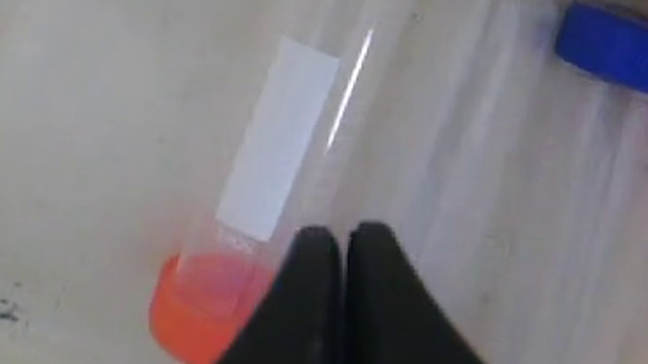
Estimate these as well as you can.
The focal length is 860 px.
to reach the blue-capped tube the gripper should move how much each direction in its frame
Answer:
About 6.3 cm to the right, 1.0 cm up and 7.2 cm forward.
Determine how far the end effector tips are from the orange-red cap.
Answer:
It's 8.3 cm.
